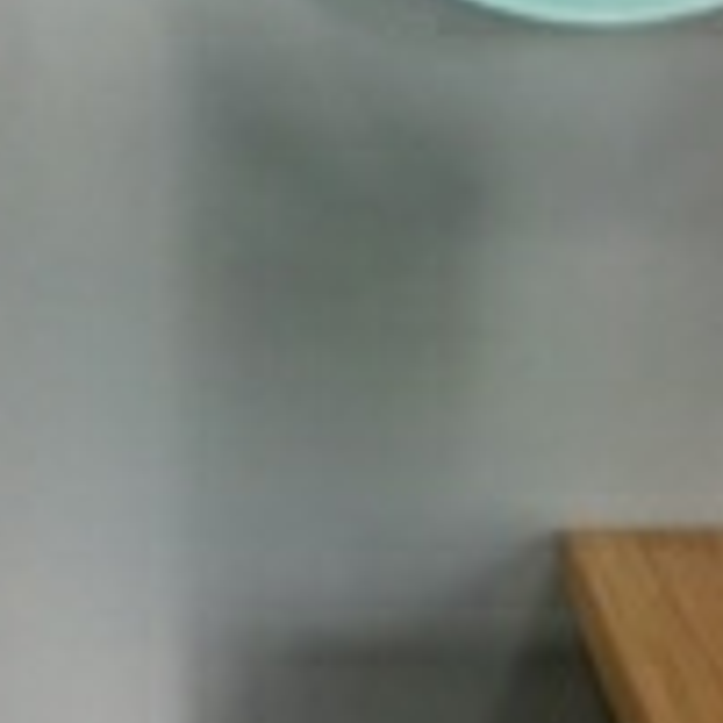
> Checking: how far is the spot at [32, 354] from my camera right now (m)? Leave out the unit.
0.240
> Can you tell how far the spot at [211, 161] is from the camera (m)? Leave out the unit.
0.225
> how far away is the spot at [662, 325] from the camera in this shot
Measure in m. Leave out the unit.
0.241
